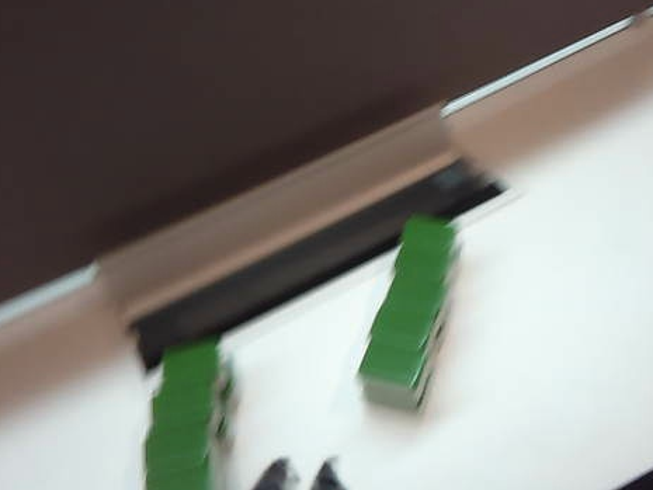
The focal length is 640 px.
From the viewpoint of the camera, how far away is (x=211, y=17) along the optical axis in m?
0.495

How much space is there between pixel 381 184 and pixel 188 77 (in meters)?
0.224

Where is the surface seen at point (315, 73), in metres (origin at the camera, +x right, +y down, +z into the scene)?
(-0.010, -0.154, 0.572)

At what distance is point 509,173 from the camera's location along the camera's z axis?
0.626 meters

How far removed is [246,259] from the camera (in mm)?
614

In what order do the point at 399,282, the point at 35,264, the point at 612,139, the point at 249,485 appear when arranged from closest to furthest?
the point at 249,485 → the point at 399,282 → the point at 35,264 → the point at 612,139

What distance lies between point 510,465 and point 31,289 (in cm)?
43.1

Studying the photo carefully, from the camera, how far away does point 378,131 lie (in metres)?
0.647

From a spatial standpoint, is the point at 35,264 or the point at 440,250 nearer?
the point at 440,250

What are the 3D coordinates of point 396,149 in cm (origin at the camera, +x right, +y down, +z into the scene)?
(7.1, -9.6, 63.8)

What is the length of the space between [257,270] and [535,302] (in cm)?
25.2

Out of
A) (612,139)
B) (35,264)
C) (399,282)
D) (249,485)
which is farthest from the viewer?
(612,139)

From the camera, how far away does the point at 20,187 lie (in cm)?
51.6

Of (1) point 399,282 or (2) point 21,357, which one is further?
(2) point 21,357

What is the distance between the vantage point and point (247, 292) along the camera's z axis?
582 mm

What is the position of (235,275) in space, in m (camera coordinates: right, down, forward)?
(-0.085, 0.029, 0.600)

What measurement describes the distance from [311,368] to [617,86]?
469mm

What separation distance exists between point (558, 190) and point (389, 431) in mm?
291

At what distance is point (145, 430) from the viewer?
49.9cm

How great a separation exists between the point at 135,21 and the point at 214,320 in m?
0.251

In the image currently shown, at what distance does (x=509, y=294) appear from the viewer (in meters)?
0.523

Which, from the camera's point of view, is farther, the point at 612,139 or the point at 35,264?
the point at 612,139

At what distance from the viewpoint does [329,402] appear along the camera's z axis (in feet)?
1.588
